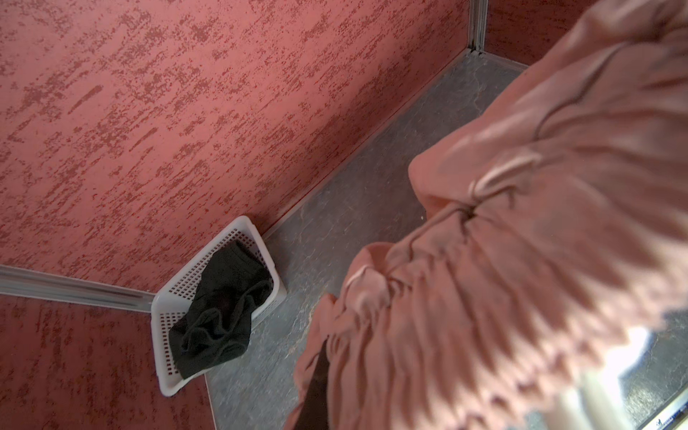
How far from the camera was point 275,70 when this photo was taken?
1.638ft

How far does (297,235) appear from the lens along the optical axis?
2.296ft

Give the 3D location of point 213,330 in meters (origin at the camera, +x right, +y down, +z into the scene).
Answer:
(-0.259, 0.223, 0.491)

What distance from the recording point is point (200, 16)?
0.390 metres

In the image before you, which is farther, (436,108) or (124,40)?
(436,108)

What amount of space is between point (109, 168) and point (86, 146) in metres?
0.046

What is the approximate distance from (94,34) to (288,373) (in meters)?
0.653

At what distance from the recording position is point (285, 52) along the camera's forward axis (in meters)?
0.489

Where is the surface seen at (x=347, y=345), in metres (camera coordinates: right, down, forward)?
(0.002, 0.044, 0.087)

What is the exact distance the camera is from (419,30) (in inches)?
25.11

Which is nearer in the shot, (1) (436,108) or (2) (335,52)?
(2) (335,52)

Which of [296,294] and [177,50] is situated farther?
[296,294]

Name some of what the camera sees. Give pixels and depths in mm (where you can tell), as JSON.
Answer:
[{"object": "black shorts", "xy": [219, 309]}, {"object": "white basket", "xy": [178, 283], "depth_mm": 675}]

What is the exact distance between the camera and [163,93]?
0.423m

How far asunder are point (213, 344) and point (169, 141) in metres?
0.389

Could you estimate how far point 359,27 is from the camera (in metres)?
0.543

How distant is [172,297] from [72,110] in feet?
1.591

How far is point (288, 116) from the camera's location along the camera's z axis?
57.8cm
